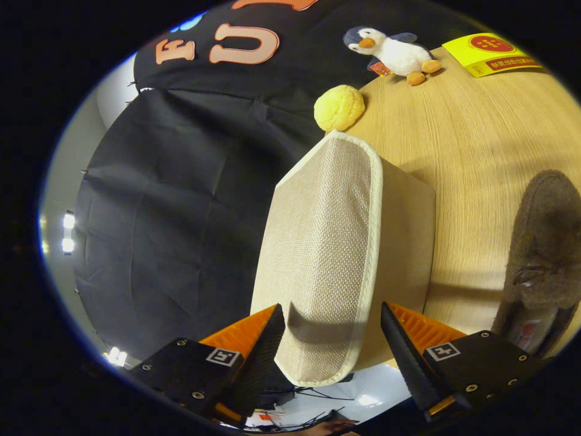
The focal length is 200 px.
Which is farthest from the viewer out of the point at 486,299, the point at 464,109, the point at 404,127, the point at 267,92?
the point at 267,92

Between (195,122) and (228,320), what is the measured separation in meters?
1.172

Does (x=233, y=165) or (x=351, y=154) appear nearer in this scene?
(x=351, y=154)

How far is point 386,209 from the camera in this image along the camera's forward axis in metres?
0.180

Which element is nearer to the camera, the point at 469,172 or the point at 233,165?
the point at 469,172

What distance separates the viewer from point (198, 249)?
0.847 metres

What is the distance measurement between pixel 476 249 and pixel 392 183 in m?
0.151

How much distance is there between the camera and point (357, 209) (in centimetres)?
15.4

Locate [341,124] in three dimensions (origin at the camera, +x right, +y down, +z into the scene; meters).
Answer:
(0.131, -0.311, 0.500)

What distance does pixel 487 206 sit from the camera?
158 mm

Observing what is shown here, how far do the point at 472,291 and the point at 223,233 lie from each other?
90.8cm

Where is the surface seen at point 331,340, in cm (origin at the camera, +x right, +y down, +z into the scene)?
(2.7, 10.9, 12.4)

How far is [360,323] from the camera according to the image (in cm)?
12.7

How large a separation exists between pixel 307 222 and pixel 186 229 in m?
0.836

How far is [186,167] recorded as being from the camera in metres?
0.859

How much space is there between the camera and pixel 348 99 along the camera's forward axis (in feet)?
1.442

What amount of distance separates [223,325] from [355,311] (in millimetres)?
965

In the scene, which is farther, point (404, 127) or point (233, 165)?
point (233, 165)

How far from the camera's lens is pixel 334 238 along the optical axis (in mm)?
148

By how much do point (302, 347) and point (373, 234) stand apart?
12.3cm

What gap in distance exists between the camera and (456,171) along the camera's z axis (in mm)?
211

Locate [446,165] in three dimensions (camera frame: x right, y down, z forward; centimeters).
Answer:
(23.6, -10.1, 22.8)

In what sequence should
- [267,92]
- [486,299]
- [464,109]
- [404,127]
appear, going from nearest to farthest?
1. [486,299]
2. [464,109]
3. [404,127]
4. [267,92]
